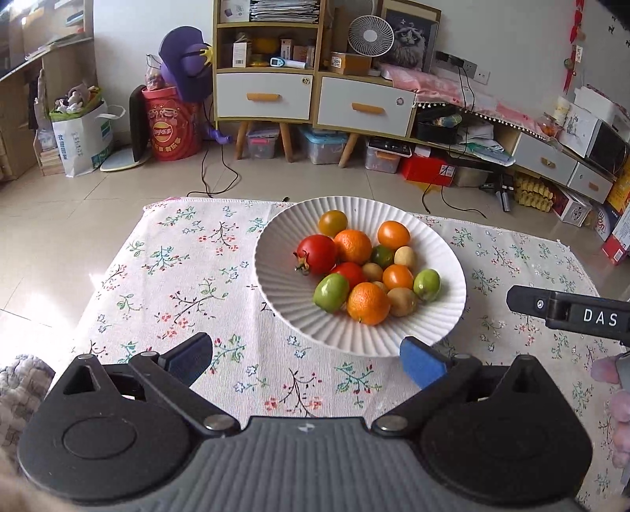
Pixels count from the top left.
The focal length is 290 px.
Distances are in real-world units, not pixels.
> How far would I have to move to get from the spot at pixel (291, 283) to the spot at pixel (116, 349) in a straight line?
17 cm.
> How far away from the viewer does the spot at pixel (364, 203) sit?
33 cm.
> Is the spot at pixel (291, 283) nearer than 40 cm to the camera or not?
Yes.
